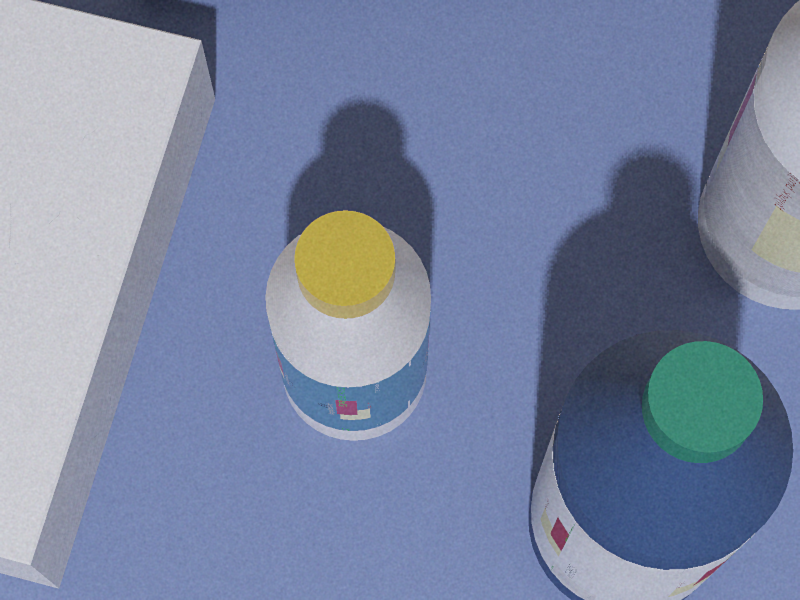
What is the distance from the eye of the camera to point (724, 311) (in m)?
0.661

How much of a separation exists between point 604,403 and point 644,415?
0.028m

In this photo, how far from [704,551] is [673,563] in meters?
0.012

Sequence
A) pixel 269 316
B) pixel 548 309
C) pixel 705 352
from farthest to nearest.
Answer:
pixel 548 309
pixel 269 316
pixel 705 352

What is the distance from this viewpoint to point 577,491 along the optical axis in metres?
0.513

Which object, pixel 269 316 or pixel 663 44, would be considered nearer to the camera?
pixel 269 316

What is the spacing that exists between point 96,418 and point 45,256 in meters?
0.059

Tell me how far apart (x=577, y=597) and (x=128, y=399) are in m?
0.176

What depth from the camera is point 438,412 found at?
64.9 centimetres

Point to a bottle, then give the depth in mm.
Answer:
(350, 325), 547 mm

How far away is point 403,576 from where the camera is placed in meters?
0.631

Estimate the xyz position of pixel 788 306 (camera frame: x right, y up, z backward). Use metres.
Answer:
(0.142, -0.002, -0.658)

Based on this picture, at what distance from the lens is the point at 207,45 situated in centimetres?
69.3

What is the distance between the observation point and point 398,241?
0.570 m

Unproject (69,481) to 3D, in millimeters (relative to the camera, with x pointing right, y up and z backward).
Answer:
(-111, -61, -605)

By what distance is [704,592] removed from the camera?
0.630 meters

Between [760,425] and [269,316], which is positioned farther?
[269,316]

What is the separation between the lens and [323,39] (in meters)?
0.694
